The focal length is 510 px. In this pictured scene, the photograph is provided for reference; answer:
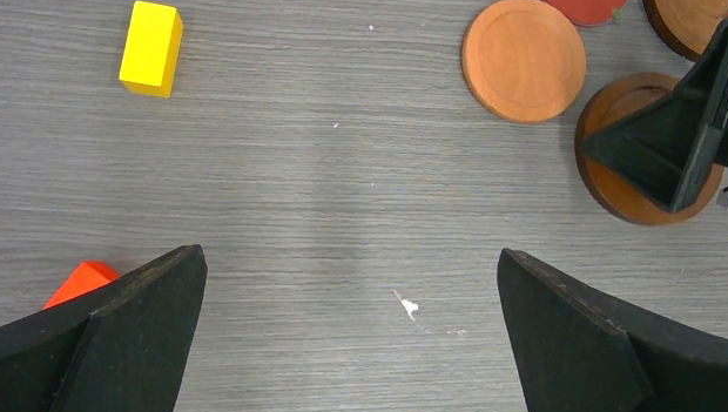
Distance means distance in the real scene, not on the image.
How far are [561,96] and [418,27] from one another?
0.111 m

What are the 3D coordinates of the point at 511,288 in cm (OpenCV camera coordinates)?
(4.0, 2.2, 13.8)

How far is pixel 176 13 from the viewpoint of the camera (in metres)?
0.302

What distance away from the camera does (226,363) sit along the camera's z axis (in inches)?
12.32

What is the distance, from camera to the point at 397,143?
0.340m

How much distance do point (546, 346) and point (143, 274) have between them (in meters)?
0.092

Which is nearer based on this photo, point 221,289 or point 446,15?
point 221,289

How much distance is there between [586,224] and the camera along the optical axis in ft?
1.162

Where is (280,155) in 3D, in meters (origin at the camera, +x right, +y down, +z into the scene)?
(-0.054, -0.033, 0.328)

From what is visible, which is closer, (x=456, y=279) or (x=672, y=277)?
(x=456, y=279)

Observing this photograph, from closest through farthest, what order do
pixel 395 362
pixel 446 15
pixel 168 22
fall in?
pixel 168 22
pixel 395 362
pixel 446 15

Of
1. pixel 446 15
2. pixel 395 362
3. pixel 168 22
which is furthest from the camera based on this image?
pixel 446 15

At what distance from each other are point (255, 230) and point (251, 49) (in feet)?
0.391

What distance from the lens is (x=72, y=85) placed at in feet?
1.027

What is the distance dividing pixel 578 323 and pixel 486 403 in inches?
10.37

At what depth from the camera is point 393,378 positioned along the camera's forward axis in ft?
1.072

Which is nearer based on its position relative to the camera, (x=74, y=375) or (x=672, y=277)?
(x=74, y=375)

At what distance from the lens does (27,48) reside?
1.021ft

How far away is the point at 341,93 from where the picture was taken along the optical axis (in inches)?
13.27

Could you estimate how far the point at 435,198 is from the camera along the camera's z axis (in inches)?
13.40

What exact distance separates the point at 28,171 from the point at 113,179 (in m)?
0.050

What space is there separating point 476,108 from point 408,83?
0.050 m

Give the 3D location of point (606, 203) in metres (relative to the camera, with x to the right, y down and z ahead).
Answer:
(0.167, -0.002, 0.348)
